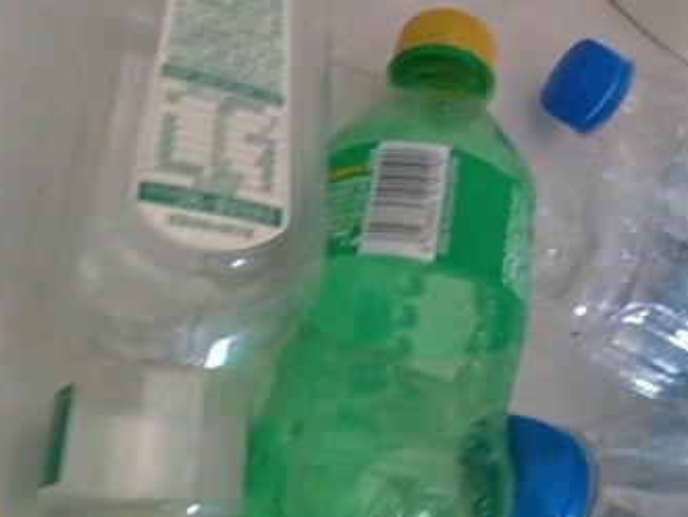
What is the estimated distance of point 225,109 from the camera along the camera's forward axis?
168 millimetres

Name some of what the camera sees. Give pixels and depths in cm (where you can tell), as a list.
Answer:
- green bottle (408, 364): 17.4 cm
- clear labelled bottle (169, 343)

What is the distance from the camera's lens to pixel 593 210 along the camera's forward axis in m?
0.222

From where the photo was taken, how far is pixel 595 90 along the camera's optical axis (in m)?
0.271

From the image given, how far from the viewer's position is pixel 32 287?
197 mm

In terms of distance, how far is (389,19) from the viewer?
28.1 cm

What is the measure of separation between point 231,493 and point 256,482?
0.011 m

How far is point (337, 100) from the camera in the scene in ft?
0.850

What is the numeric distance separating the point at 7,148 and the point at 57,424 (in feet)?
0.261

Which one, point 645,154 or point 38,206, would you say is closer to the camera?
point 38,206

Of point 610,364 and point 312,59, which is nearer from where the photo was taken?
point 312,59

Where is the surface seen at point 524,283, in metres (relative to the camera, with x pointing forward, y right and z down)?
(0.195, 0.044, 0.006)

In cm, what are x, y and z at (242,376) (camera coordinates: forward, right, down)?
(16.9, -2.0, 2.4)

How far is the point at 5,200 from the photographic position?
0.658 ft

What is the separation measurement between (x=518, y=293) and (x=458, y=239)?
0.071ft

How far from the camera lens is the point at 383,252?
18.1cm

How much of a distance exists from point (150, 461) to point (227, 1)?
0.097 metres
